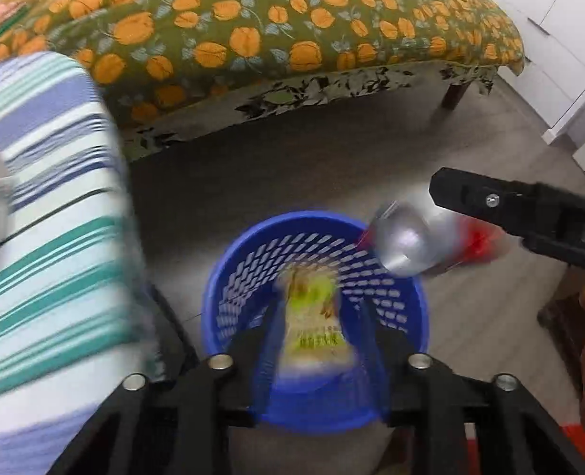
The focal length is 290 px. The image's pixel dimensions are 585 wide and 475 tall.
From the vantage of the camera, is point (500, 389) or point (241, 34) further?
point (241, 34)

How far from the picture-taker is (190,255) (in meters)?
0.564

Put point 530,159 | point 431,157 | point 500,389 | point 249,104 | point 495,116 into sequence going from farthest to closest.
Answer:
point 495,116, point 530,159, point 431,157, point 249,104, point 500,389

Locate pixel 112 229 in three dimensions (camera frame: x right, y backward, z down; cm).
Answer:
(-6.9, -9.7, -0.3)

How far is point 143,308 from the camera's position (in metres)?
0.097

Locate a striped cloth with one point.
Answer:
[37,252]

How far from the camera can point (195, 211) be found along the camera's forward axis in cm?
60.8

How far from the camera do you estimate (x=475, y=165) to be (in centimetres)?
82.2

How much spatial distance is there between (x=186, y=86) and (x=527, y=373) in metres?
0.943

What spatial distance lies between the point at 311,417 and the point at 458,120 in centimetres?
110.7

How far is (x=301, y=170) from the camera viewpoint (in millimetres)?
694

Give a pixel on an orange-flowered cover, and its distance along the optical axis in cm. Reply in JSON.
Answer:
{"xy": [275, 14], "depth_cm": 31.4}

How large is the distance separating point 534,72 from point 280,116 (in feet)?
4.533

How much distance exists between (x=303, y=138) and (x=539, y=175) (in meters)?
1.026

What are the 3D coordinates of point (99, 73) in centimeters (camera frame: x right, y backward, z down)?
(-23.8, -25.2, -19.4)

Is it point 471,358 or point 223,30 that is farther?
point 471,358

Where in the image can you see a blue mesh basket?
(228, 286)

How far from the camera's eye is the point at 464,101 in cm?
101.3

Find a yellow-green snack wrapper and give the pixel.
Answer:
(313, 324)

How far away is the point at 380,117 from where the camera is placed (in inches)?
33.06

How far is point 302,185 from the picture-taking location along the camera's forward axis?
67.4 centimetres
